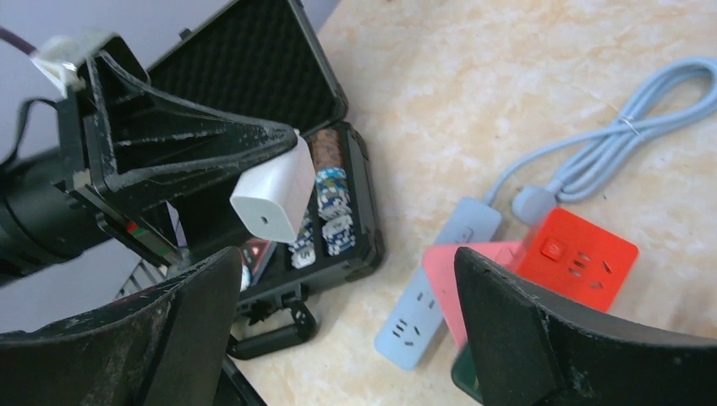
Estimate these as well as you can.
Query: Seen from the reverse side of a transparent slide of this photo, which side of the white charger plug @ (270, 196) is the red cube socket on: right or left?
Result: left
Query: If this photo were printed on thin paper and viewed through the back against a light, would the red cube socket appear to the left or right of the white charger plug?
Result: left
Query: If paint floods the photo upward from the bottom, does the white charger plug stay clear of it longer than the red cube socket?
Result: yes
